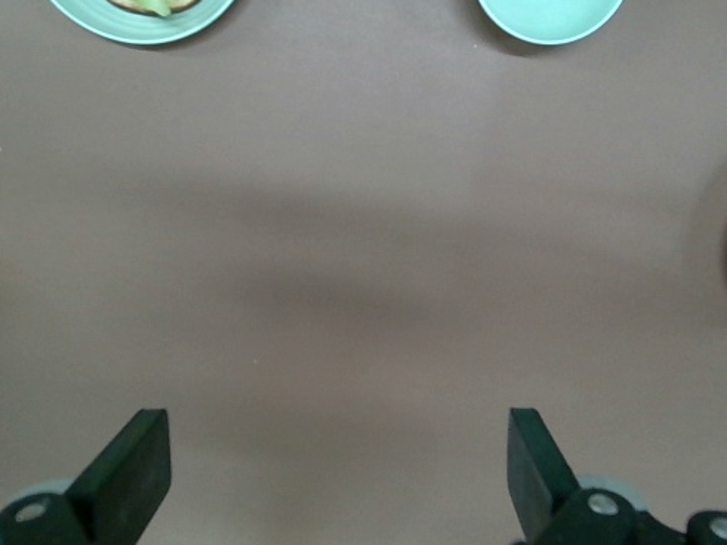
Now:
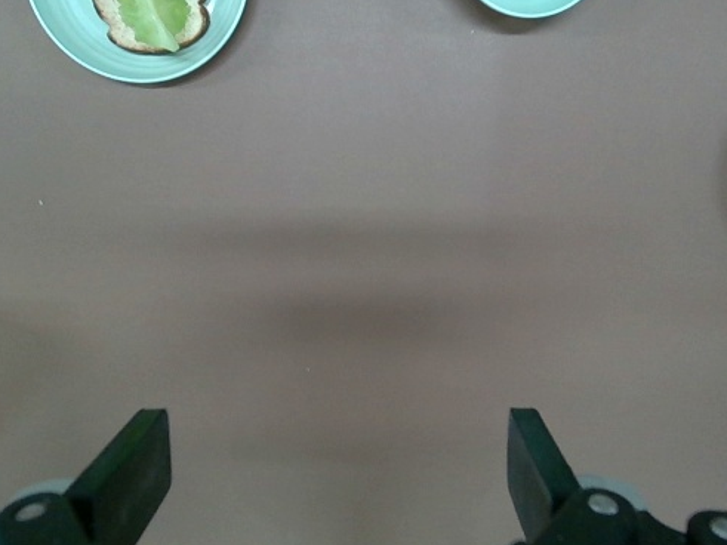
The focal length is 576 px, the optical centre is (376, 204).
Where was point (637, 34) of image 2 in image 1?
[638, 77]
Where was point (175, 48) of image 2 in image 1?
[165, 12]
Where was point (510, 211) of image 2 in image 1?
[483, 232]
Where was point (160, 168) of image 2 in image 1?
[132, 133]
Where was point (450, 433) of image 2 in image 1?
[389, 444]
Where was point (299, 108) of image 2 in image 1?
[287, 95]
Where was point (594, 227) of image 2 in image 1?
[564, 261]
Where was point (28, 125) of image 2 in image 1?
out of view
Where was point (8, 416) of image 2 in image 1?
out of view
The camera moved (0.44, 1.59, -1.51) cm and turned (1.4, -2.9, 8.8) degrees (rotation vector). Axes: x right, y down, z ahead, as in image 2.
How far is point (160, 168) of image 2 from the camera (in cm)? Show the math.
Same point in image 1: (132, 133)
Lens distortion: small
Corrected for the turn = (132, 133) rotated by (-1.4, 2.9, -8.8) degrees = (159, 184)
Disparity in y = 184 - 168 = 16 px
Pixels from centre = 184 - 204 = -20 px
Depth = (focal length * move down - pixels from centre * move ahead) / disparity = (576 * 1.59 - (-20) * (-1.51)) / 16 = (915.84 - 30.2) / 16 = 885.64 / 16 = 55.4 cm
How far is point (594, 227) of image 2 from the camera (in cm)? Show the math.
Same point in image 1: (564, 261)
Lens distortion: small
Corrected for the turn = (564, 261) rotated by (-1.4, 2.9, -8.8) degrees = (605, 244)
Disparity in y = 244 - 227 = 17 px
Pixels from centre = 244 - 204 = 40 px
Depth = (focal length * move down - pixels from centre * move ahead) / disparity = (576 * 1.59 - 40 * (-1.51)) / 17 = (915.84 - (-60.4)) / 17 = 976.24 / 17 = 57.4 cm
